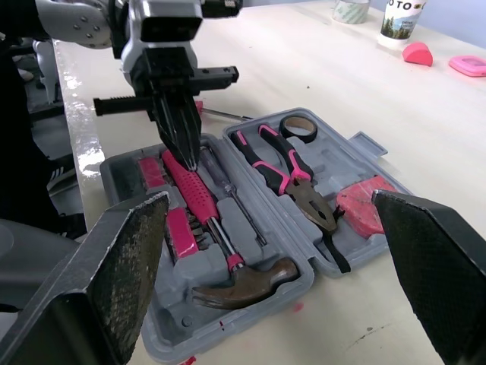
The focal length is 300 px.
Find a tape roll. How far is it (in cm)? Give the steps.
Location: (350, 11)
Edge pixels: (333, 12), (367, 12)
Size in the image = 367 - 333 = 34 px
True size ≈ 7.7 cm
Depth = focal length * true size / size in the image = 300 * 7.7 / 34 = 67.9 cm
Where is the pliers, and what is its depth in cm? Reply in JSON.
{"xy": [296, 185], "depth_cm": 28.2}
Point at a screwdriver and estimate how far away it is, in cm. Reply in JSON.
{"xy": [208, 160], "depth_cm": 30.0}
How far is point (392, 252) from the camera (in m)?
0.091
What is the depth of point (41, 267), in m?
0.346
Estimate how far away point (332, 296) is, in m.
0.219
